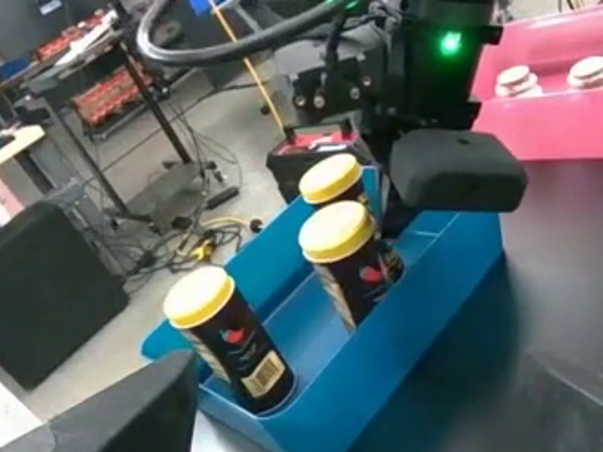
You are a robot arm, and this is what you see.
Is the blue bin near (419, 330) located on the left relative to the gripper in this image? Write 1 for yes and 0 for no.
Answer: 0
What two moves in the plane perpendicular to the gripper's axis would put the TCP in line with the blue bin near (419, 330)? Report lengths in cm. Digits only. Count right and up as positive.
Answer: (6.6, -12.1)
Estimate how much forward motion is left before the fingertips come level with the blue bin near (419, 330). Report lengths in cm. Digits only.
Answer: 26.8
